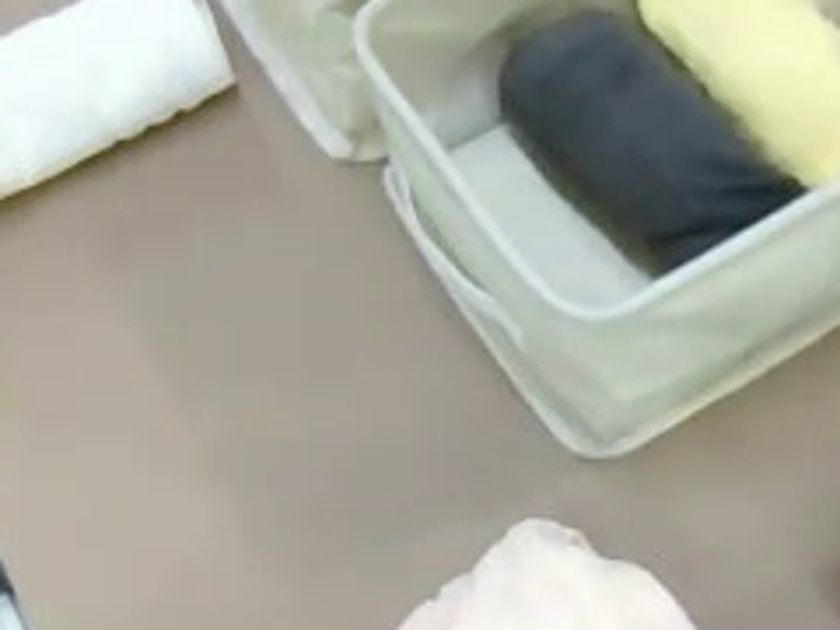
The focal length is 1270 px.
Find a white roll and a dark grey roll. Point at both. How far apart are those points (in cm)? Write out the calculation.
White roll: at (127, 57), depth ≈ 66.6 cm
Dark grey roll: at (600, 103), depth ≈ 62.7 cm
Offset across the image ≈ 26.8 cm
Depth offset = 66.6 - 62.7 = 3.9 cm
Total distance = sqrt(offset across the image^2 + depth offset^2) = sqrt(26.8^2 + 3.9^2) = 27.1 cm
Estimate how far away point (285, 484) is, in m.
0.63
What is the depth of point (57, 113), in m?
0.66
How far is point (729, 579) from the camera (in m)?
0.60
